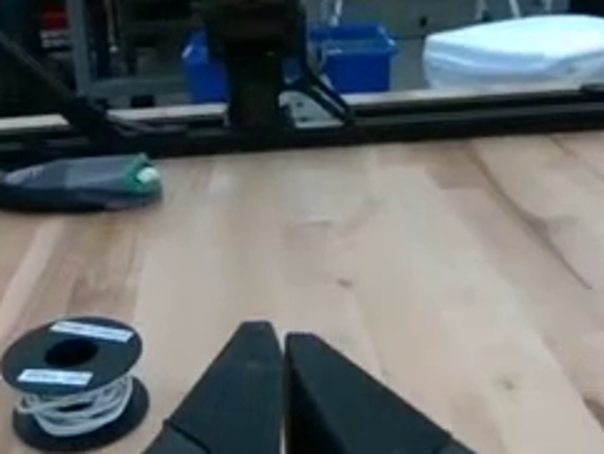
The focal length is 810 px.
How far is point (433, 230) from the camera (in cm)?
55.9
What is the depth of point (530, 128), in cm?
73.5
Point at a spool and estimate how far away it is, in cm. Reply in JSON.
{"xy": [71, 357], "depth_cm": 39.5}
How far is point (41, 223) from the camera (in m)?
0.629
